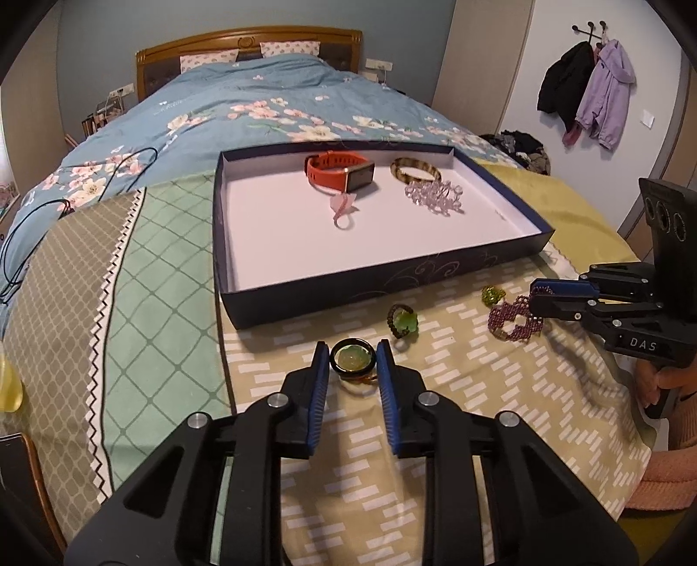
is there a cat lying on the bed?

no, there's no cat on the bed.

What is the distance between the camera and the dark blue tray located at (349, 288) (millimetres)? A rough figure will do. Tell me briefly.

Maybe 147 mm.

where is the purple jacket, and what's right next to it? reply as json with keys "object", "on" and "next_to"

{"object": "purple jacket", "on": "wall hooks", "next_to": "black jacket"}

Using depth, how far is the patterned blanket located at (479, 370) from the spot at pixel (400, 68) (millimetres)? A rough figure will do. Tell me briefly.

Close to 2634 mm.

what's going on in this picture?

a gripper is closing around a ring with a green stone on a patterned cloth, with a shallow box of accessories behind it, another hand-held gripper at the right and a bed in the background.

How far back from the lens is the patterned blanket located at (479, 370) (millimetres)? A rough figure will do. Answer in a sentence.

It's roughly 141 mm from the lens.

